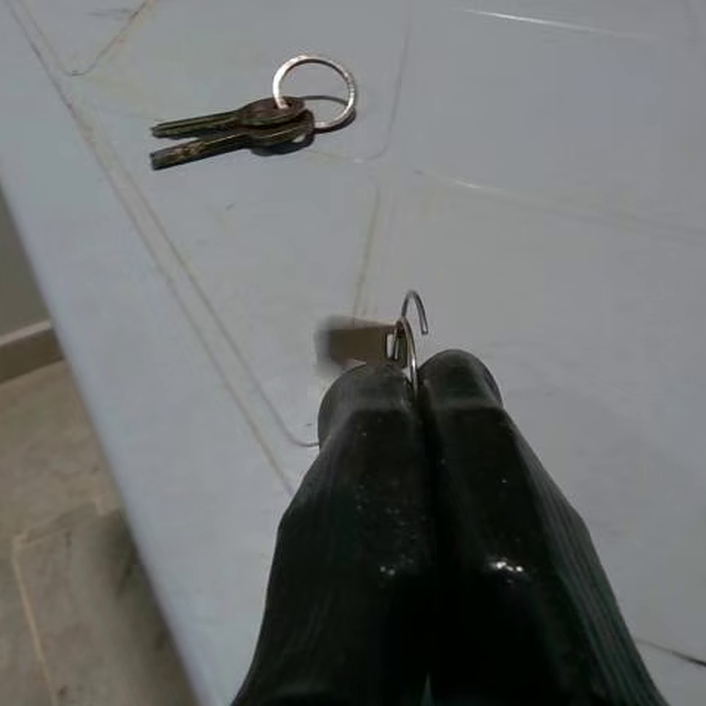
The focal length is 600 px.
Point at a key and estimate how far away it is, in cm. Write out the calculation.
Pixel: (274, 136)
Edge pixels: (151, 164), (314, 122)
Span in the image = √((314 − 151)² + (164 − 122)²) = 168 px
True span ≈ 4.8 cm
Distance = focal length × true span / span in the image = 600 × 4.8 / 168 = 17.1 cm
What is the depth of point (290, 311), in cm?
13.5
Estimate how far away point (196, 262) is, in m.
0.145
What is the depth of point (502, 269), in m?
0.143
